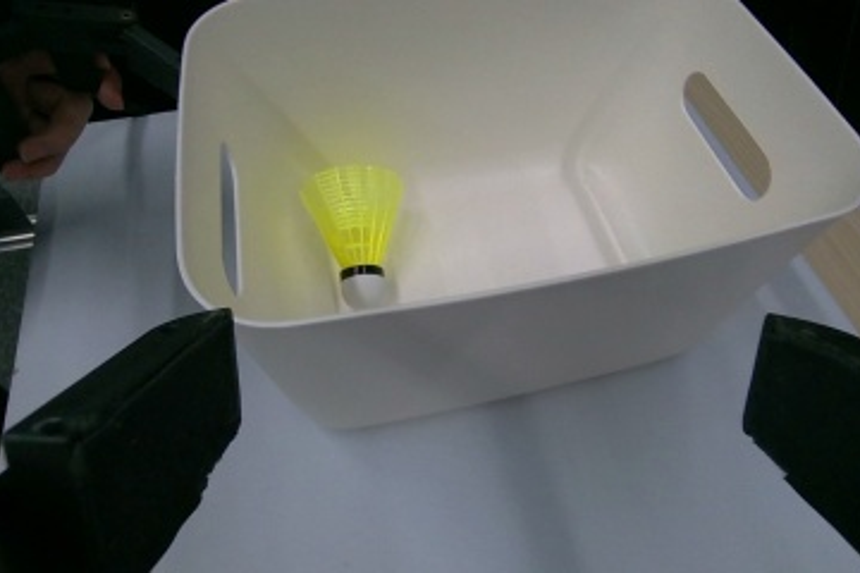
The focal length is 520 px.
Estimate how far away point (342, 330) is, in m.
0.17
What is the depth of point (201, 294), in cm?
16.4
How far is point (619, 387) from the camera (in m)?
0.30
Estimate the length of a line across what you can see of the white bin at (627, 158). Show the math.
Real size ~ 23.5 cm
Opposite edges: (177, 213), (842, 213)
Size in the image = 842 - 177 = 665 px
